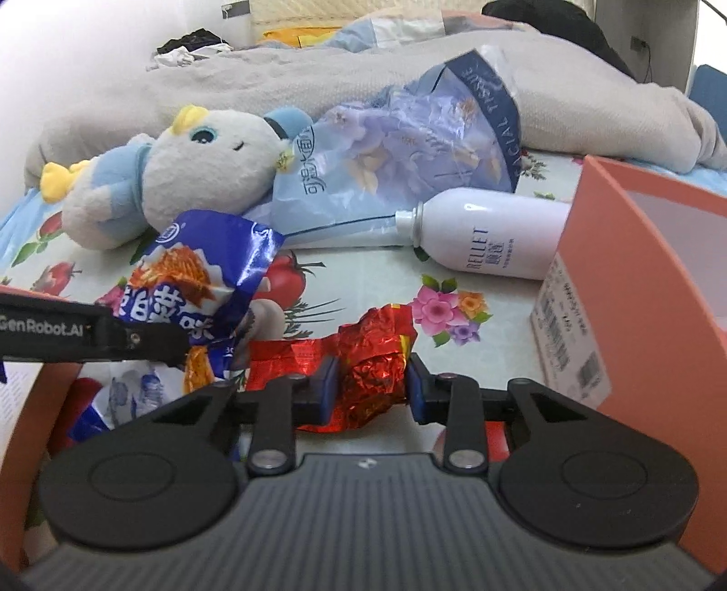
Q: Compute the depth of the surface at (595, 417) in camera coordinates. (in metres)
A: It's 0.062m away.
Q: closer one? the orange box at (645, 291) / the surface at (538, 47)
A: Should be the orange box at (645, 291).
Q: Do you see a crinkled red foil snack anywhere? Write 1 for yes and 0 for no.
A: 1
